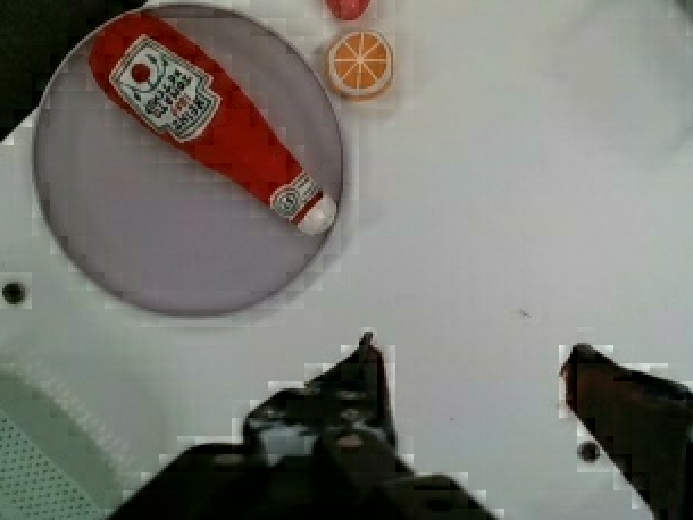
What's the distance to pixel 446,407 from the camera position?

58.6 cm

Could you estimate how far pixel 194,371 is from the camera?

57.6 cm

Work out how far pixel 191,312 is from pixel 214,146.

14.0 cm

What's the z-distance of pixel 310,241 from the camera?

57.1 cm

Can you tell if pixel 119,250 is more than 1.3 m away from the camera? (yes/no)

no

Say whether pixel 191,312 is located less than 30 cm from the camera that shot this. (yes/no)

no

